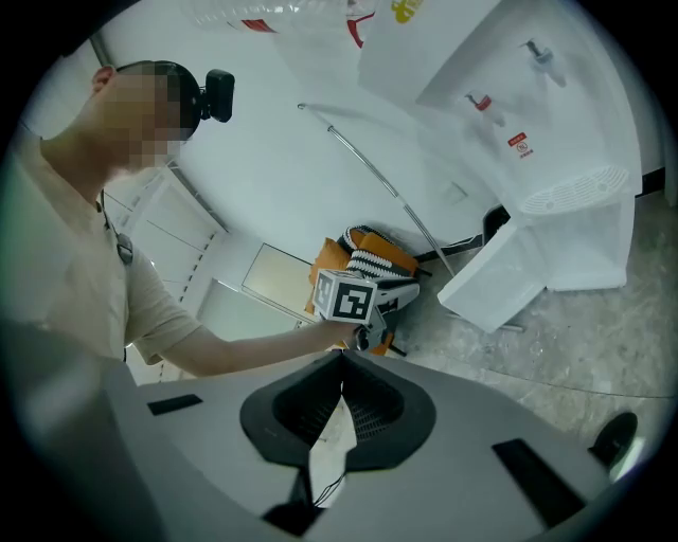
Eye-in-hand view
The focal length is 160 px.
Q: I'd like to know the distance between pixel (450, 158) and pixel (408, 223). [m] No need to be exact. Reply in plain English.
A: About 0.46 metres apart.
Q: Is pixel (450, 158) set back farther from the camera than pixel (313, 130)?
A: no
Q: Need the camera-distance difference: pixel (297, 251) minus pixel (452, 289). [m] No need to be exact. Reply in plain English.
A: By about 2.17 metres.
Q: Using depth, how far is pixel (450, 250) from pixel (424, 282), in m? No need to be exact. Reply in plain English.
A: About 0.30 metres.
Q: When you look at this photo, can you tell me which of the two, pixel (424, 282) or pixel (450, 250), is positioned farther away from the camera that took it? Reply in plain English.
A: Farther: pixel (424, 282)
